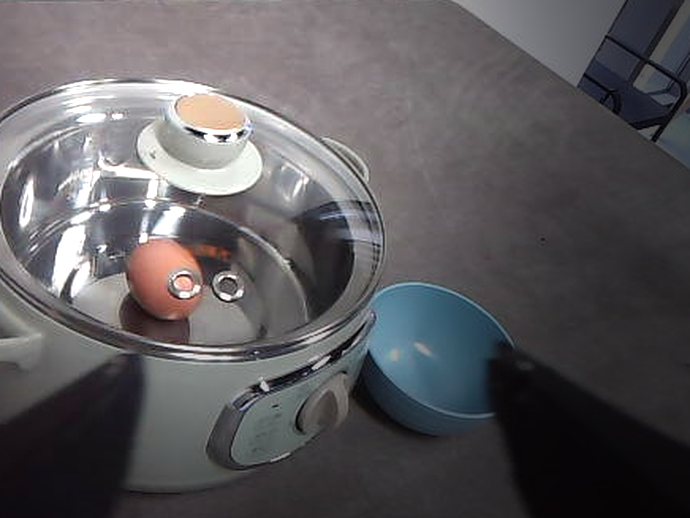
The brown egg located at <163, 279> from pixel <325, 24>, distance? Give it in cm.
approx 62.8 cm

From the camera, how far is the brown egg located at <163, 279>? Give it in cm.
Looks like 45.2 cm.

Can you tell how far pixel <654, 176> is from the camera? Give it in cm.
Estimated at 93.1 cm.

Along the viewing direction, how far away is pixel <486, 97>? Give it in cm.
That's 95.6 cm.

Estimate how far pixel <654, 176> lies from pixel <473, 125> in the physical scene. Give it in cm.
My estimate is 24.7 cm.

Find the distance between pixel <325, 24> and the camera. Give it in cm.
The depth is 97.5 cm.

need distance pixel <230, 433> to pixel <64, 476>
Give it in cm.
They're about 28.3 cm apart.

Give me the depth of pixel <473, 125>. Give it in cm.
Somewhere near 88.3 cm.

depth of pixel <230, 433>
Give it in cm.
Roughly 36.1 cm from the viewpoint.

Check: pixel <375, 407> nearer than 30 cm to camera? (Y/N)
N.

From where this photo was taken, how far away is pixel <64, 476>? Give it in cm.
Pixel <64, 476> sits about 8.5 cm away.

